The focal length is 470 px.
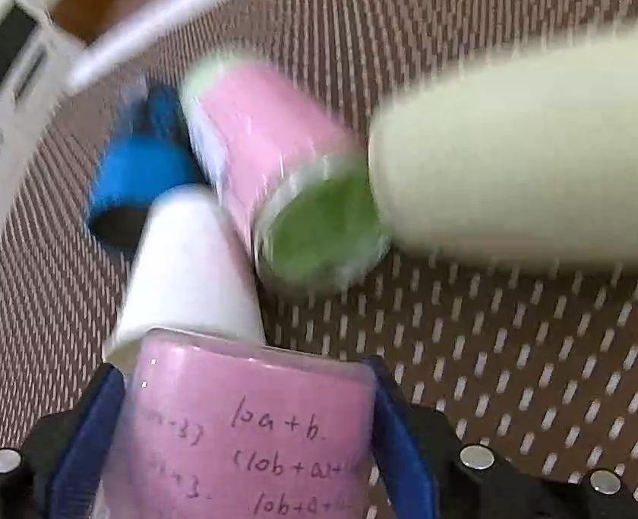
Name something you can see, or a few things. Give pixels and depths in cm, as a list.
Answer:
- pale green cup (532, 161): 12.5 cm

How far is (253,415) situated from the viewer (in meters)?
0.083

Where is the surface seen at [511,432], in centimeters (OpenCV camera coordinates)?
(7.5, 6.4, 15.9)

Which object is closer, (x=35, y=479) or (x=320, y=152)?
(x=35, y=479)

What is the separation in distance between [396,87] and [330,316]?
138 millimetres

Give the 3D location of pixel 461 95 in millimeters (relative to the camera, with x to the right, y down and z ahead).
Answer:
(48, -52, 142)

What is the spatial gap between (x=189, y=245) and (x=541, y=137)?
0.523 ft

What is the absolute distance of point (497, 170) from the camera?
133mm

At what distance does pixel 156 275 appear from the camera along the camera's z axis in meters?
0.201

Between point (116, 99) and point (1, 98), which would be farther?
point (1, 98)

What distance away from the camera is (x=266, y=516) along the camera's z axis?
0.248ft

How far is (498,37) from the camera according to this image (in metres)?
0.235

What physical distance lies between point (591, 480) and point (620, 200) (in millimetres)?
80

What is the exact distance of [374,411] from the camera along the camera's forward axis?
0.103 metres

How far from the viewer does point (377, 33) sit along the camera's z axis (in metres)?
0.288

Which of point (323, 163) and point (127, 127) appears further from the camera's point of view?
point (127, 127)

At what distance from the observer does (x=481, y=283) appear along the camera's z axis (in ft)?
0.626

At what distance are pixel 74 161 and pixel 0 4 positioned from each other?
1298 mm
